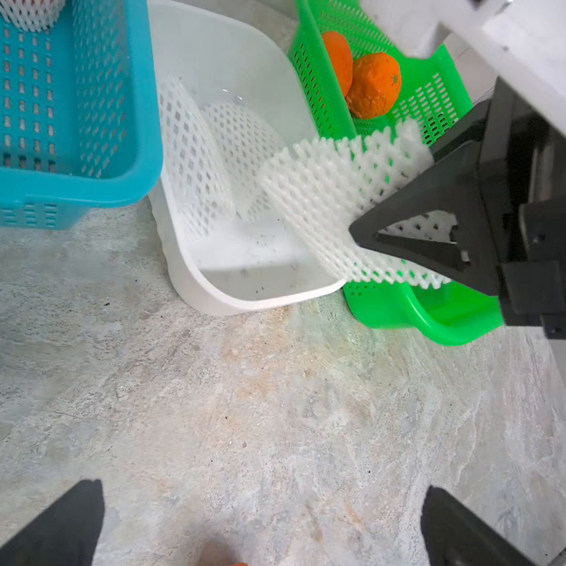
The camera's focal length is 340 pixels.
Is 40 cm more than the distance from the fingertips to the green basket seen at (x=418, y=318)?
Options: Yes | No
-> Yes
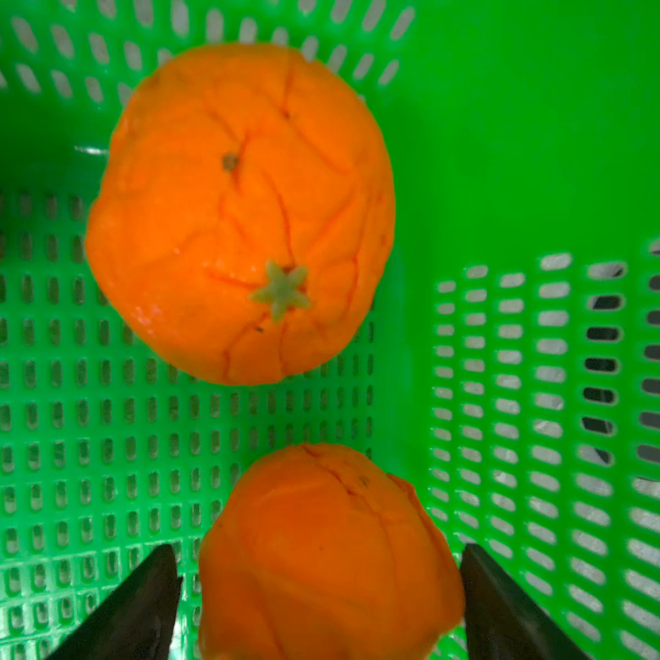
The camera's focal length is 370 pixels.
Is 8 cm more than the distance from the fingertips to the tray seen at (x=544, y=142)?
Options: Yes | No
-> No
